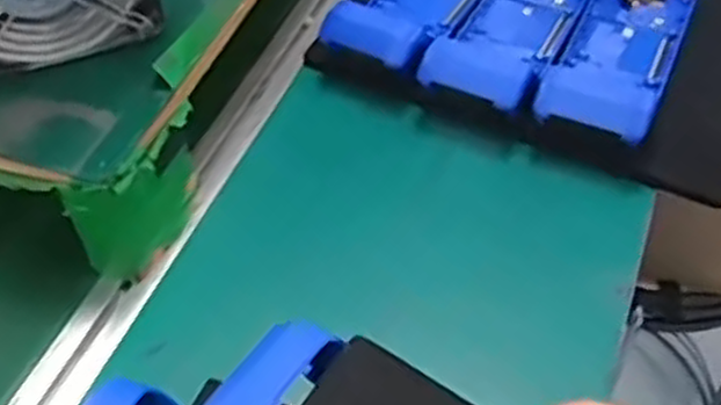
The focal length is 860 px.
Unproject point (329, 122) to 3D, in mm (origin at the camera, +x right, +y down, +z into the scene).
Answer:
(-25, -66, 700)

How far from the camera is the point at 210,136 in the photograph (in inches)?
28.16

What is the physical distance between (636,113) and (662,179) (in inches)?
2.16

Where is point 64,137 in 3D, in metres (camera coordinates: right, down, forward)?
(-0.190, -0.042, 0.539)

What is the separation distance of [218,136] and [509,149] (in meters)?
0.237

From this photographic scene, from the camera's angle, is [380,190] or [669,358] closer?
[380,190]

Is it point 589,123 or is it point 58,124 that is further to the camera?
point 589,123

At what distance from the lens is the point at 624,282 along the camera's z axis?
68.5cm

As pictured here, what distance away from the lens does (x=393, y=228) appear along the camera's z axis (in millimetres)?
720

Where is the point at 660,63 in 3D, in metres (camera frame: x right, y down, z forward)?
(0.242, -0.113, 0.707)

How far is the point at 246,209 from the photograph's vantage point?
0.687 meters

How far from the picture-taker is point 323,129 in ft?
2.301

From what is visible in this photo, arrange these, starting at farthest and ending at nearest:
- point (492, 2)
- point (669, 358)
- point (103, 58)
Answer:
1. point (669, 358)
2. point (492, 2)
3. point (103, 58)

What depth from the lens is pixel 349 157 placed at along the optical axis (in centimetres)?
70.2

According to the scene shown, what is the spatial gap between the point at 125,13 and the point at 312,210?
0.754 ft

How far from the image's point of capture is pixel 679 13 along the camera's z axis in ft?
2.468

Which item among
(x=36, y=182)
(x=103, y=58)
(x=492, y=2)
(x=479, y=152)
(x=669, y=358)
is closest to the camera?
(x=36, y=182)

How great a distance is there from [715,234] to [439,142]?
35.9 cm

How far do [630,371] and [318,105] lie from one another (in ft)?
2.971

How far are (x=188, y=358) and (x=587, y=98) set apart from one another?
0.353 meters

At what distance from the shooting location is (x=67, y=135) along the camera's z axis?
0.542 meters

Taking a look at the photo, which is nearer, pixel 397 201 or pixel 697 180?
pixel 697 180

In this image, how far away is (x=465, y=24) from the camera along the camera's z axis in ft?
2.452
